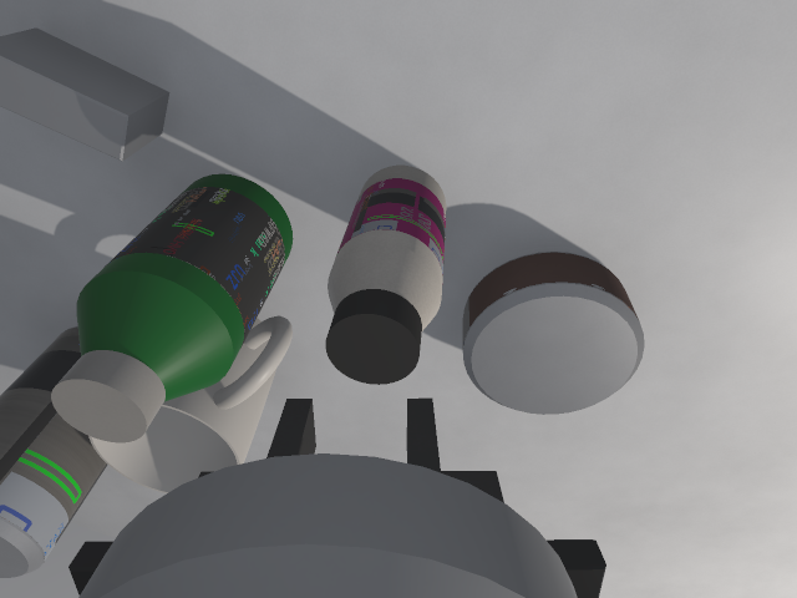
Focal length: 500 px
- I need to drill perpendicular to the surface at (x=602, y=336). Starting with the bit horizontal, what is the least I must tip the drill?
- Roughly 90 deg
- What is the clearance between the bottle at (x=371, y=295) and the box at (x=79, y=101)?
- Roughly 0.092 m
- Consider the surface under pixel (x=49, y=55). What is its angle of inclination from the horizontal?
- Roughly 90 deg
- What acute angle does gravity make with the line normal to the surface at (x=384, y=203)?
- Roughly 90 deg
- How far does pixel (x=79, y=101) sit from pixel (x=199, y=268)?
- Roughly 0.079 m
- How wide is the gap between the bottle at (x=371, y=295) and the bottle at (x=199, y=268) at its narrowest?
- Roughly 0.036 m
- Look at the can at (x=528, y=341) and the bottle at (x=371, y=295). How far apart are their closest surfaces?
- Roughly 0.033 m
